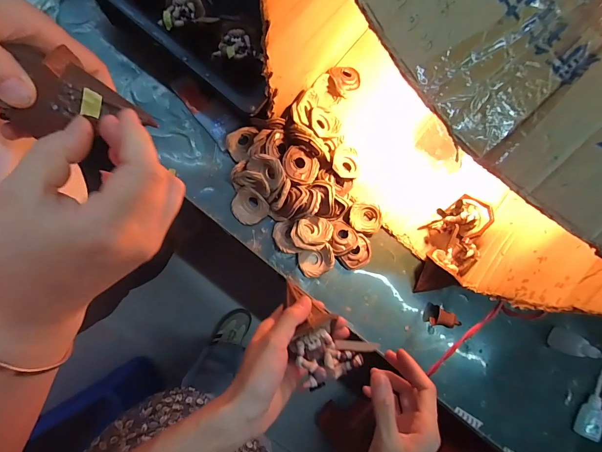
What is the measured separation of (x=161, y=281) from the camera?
100.5 centimetres

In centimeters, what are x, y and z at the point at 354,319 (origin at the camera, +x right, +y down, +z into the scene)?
(8.1, 13.9, 47.7)

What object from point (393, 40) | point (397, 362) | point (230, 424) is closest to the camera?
point (393, 40)

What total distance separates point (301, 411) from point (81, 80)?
46.12 inches

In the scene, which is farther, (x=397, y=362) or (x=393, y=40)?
(x=397, y=362)

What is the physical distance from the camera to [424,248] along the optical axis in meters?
0.489

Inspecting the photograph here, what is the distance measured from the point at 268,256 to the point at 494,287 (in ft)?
0.981

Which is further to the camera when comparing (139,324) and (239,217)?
(139,324)

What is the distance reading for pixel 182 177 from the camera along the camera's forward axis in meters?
0.441

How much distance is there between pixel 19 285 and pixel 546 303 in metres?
0.412

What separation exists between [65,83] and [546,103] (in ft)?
1.055

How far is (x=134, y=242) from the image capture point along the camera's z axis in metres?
0.178

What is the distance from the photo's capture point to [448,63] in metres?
0.216

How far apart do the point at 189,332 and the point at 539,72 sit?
1066mm

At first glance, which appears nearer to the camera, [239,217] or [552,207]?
[552,207]

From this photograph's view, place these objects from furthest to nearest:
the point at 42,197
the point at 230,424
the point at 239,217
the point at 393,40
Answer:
the point at 239,217, the point at 230,424, the point at 393,40, the point at 42,197

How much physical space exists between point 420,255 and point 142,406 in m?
0.520

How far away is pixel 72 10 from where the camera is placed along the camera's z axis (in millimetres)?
434

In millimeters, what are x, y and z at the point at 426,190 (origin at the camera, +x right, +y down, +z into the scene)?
(203, -57, 516)

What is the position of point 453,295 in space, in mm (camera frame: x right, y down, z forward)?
(239, 109, 500)

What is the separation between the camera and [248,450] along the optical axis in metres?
0.585

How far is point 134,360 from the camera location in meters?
0.958

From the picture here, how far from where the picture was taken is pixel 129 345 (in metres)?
0.956
